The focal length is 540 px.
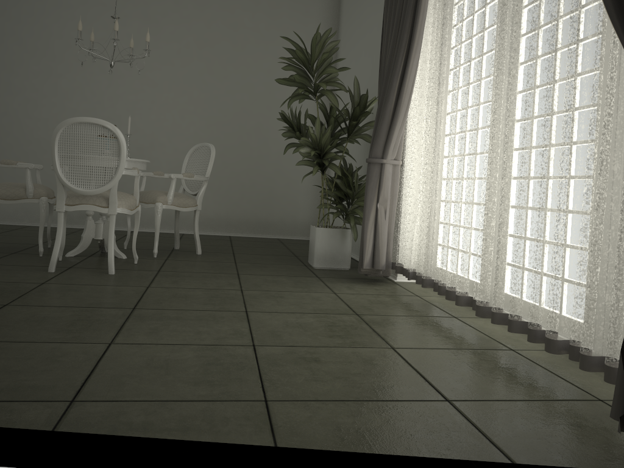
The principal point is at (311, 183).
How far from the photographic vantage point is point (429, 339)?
2.58 m

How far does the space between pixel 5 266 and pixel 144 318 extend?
5.69 feet

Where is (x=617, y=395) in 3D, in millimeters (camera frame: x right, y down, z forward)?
(823, 573, 1450)

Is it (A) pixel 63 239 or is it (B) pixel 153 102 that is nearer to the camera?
(A) pixel 63 239

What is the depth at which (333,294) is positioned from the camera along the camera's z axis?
3.53 m

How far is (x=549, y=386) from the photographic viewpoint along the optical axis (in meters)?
2.04

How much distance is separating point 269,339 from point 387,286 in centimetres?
176

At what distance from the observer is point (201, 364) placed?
2014mm

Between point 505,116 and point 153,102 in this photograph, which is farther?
point 153,102

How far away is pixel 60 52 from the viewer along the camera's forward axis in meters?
6.64

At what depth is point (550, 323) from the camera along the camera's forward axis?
84.2 inches

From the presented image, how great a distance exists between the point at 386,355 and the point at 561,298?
2.43 feet

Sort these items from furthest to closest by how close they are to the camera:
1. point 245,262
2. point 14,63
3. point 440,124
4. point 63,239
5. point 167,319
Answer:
point 14,63
point 245,262
point 63,239
point 440,124
point 167,319

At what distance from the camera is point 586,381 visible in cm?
212

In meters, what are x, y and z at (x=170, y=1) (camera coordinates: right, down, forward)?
(-1.81, -2.32, 6.87)

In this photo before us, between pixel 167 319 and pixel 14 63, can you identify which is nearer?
pixel 167 319

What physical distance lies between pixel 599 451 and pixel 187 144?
6037 millimetres

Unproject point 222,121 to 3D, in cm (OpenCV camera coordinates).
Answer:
(-116, -80, 699)

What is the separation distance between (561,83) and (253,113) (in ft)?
16.9

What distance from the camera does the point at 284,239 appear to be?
7.03 metres

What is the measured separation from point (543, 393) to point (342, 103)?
5027 millimetres

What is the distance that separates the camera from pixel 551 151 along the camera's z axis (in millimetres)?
2266

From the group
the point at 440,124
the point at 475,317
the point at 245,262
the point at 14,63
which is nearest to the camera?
the point at 475,317
